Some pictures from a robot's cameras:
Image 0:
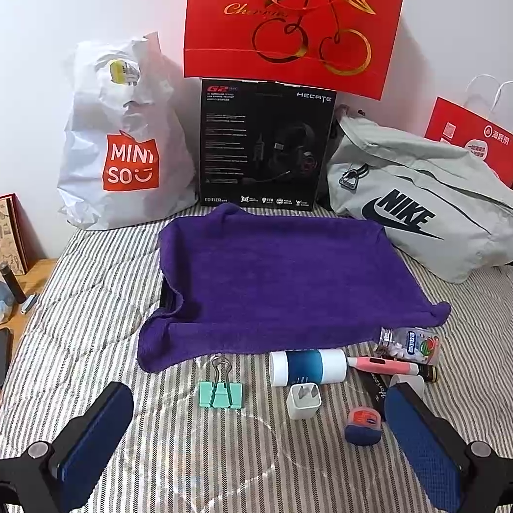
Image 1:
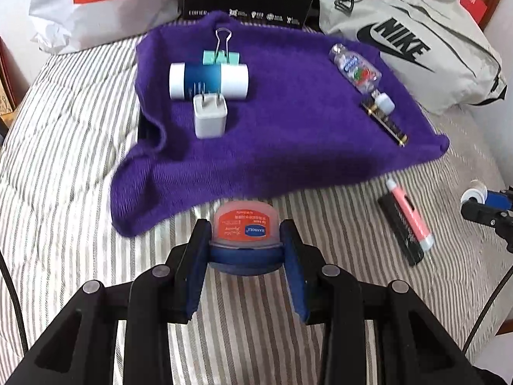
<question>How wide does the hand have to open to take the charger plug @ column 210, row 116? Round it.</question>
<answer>Approximately 3 cm.</answer>
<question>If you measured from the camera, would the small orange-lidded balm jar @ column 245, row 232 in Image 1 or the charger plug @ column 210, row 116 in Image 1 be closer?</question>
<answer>Going with the small orange-lidded balm jar.</answer>
